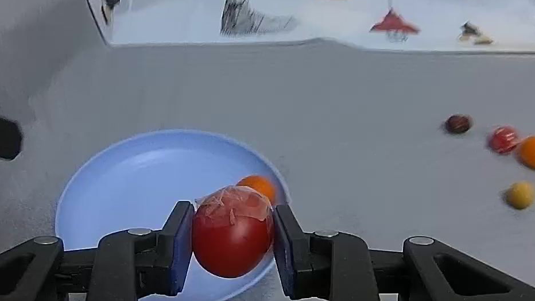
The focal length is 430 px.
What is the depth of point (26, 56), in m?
0.453
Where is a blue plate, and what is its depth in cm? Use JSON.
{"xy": [131, 185], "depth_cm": 39.7}
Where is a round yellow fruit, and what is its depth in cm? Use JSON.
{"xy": [520, 195], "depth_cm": 35.5}
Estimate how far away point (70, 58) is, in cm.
54.5
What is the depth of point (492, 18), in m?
0.638
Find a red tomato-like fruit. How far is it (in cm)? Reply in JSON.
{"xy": [233, 221], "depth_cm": 12.3}
